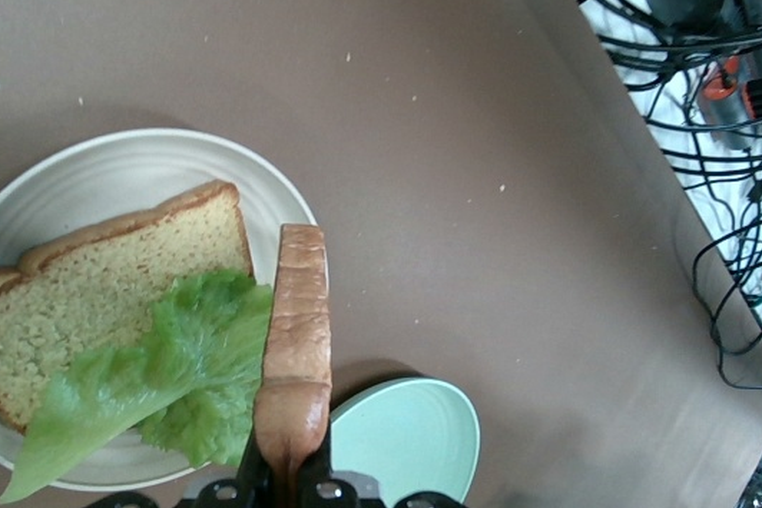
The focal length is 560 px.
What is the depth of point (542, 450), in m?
0.603
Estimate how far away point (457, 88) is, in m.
0.390
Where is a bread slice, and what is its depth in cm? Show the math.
Pixel: (83, 289)
Opposite edges: (71, 233), (141, 335)
Size in pixels = √((141 − 71)² + (335 − 233)²) = 124 px
True size ≈ 6.2 cm
Distance = focal length × true size / size in pixels = 560 × 6.2 / 124 = 28.0 cm
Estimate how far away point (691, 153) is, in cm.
59.8
